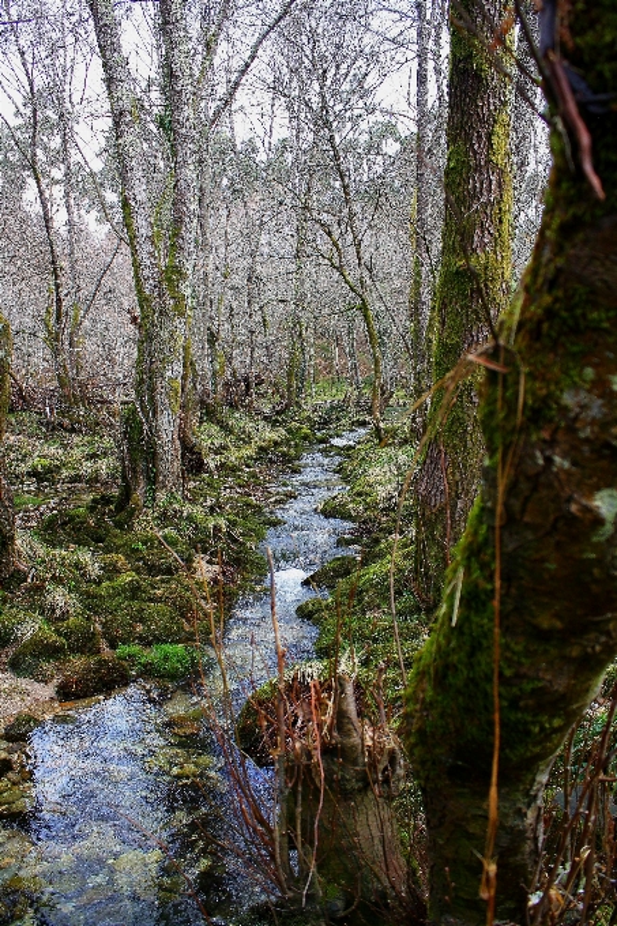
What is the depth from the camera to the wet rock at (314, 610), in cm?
735.9
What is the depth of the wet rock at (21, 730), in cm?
525.0
